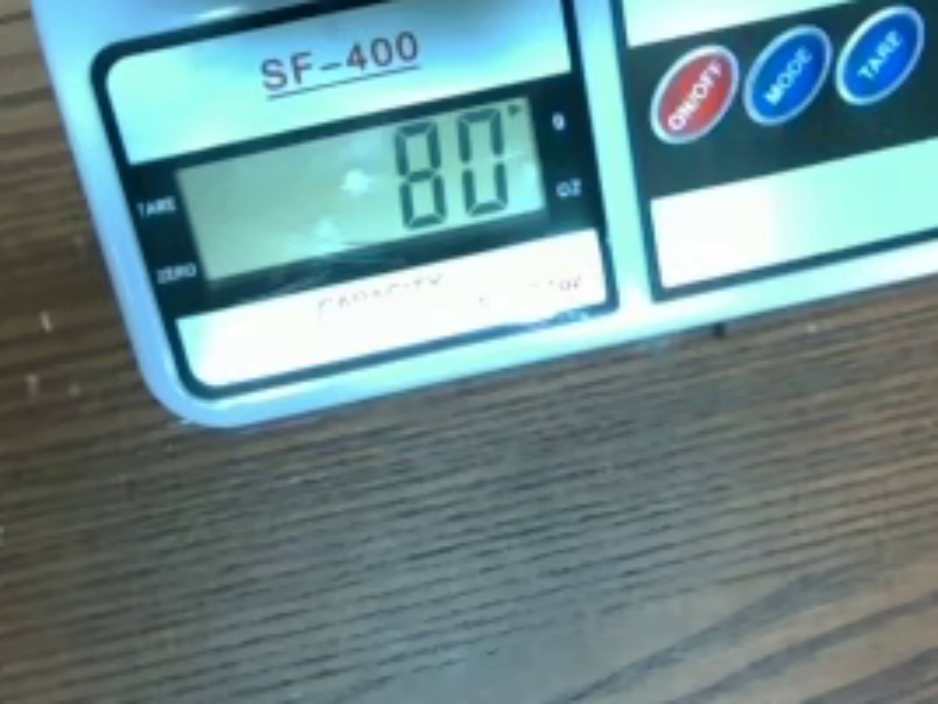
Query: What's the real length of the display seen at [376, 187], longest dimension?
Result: That's around 53 mm.
